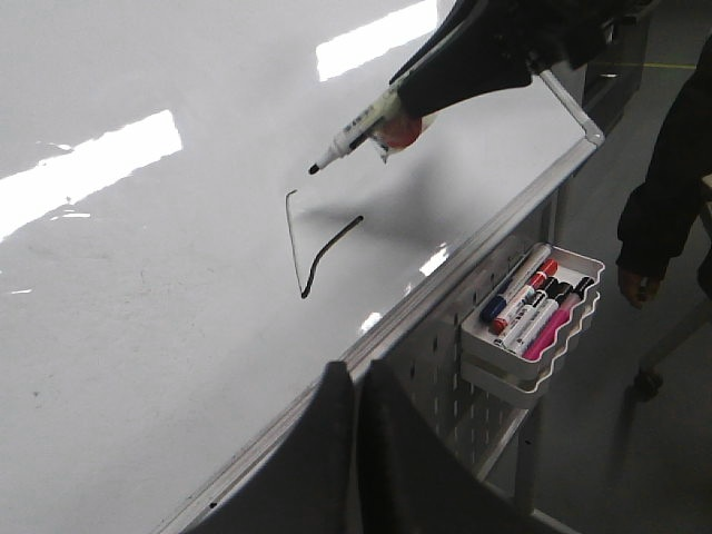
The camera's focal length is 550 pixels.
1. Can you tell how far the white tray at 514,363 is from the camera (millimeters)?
540
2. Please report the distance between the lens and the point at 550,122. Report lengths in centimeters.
56.4
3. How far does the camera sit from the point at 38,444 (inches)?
9.5
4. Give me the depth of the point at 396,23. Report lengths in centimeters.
48.6
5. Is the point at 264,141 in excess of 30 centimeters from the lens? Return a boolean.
true
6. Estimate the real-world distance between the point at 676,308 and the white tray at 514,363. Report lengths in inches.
50.7
